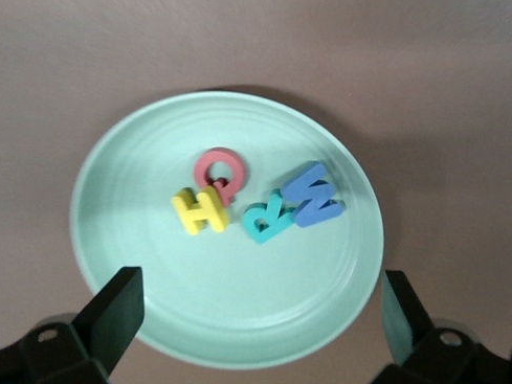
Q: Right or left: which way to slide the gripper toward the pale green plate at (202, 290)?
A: The pale green plate at (202, 290)? left.
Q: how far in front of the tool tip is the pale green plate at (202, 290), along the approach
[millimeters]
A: Looks like 125 millimeters.
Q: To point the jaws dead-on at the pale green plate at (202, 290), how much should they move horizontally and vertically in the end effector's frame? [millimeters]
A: It's 53 millimeters left and 61 millimeters down.
